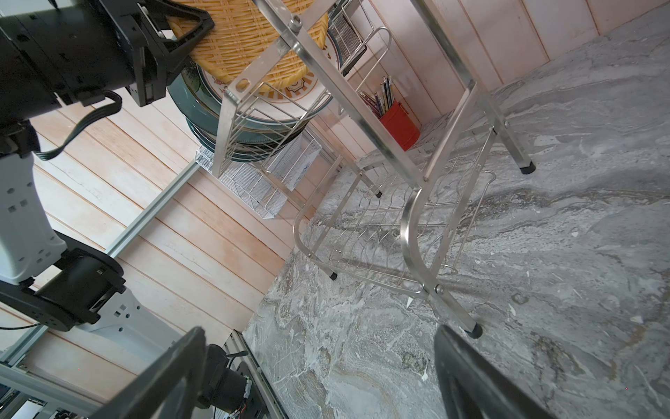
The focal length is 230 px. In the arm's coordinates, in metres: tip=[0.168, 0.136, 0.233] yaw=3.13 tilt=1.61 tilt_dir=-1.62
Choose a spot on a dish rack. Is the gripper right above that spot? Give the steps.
Dish rack: at (392, 237)
Where the gripper would land: below the image
Error right in the image ≈ -0.011 m
Error up in the image ≈ 0.339 m
Image right, in the arm's axes = (cos(yaw), sin(yaw)) = (cos(3.13), sin(3.13)) = (-1.000, 0.012)
Image up, in the arm's axes = (-sin(yaw), cos(yaw)) = (-0.012, -1.000)
Move = error right · image right + error up · image up = -0.011 · (-1.000, 0.012) + 0.339 · (-0.012, -1.000) = (0.007, -0.339) m
New position = tip + move = (0.168, 0.136) + (0.007, -0.339) = (0.175, -0.203) m
Length of the move = √(0.007² + (-0.339)²) = 0.339 m
Lined up (within 0.02 m)? 0.339 ≥ 0.02, so no
